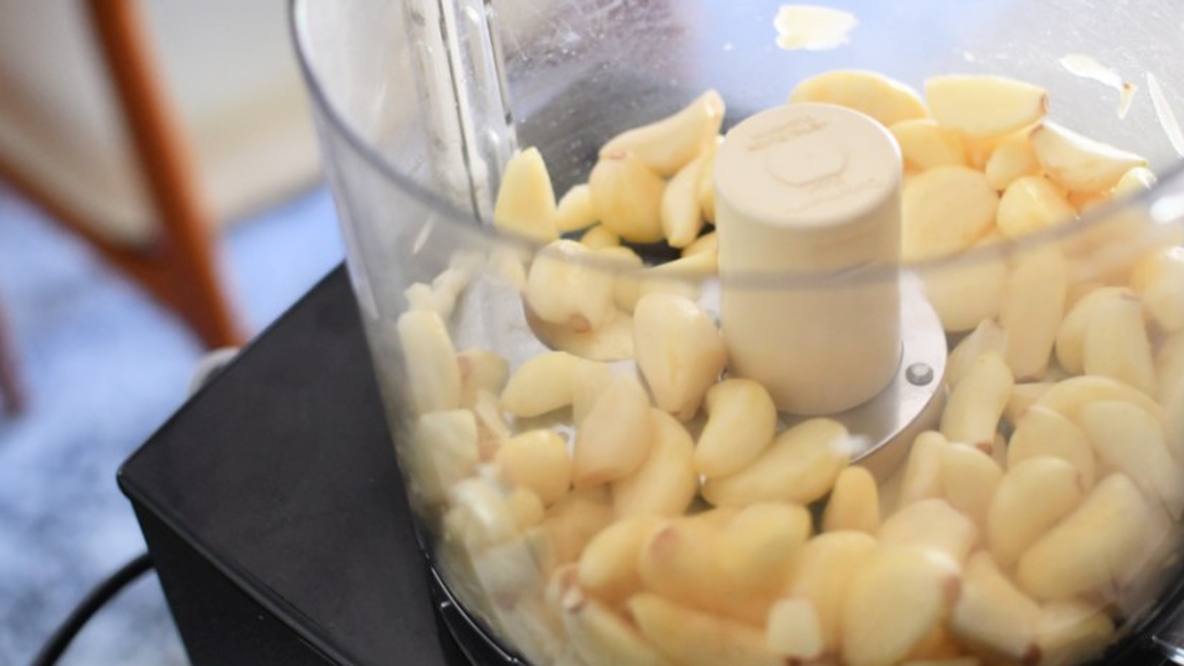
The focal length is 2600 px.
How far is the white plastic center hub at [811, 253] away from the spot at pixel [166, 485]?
15.7 centimetres

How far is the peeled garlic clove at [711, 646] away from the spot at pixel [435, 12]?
16.6 centimetres

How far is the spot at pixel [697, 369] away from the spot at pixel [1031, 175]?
9.1 centimetres

